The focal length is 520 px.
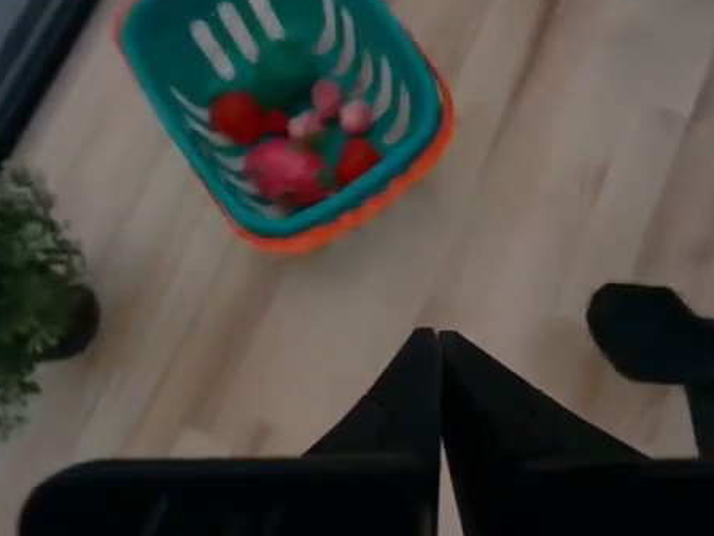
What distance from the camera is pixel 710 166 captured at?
0.384 meters

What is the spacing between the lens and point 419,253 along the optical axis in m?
0.400

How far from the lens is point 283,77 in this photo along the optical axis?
40.3cm

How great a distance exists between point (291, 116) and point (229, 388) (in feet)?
0.726

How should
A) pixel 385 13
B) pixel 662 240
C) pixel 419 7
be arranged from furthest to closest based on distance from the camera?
pixel 419 7, pixel 662 240, pixel 385 13

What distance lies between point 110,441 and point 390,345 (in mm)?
224

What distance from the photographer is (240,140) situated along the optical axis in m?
0.426

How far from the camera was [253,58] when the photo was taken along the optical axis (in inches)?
17.82

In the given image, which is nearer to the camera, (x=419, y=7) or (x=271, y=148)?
(x=271, y=148)

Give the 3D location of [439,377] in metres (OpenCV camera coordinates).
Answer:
(0.013, 0.017, 0.081)

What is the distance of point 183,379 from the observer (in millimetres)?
403

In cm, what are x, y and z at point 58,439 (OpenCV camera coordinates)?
(-22.8, 13.2, 40.6)

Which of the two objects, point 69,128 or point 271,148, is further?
point 69,128

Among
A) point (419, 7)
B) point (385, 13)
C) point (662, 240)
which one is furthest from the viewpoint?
point (419, 7)

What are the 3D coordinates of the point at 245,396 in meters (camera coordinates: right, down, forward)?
(-0.083, 0.097, 0.394)

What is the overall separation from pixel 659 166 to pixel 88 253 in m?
0.466

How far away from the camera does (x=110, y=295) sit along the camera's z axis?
1.399 ft

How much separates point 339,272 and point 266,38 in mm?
218

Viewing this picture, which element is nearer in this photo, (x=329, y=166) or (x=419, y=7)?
(x=329, y=166)

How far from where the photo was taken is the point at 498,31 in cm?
43.2

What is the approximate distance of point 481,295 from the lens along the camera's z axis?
0.386m

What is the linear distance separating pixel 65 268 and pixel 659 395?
396 mm
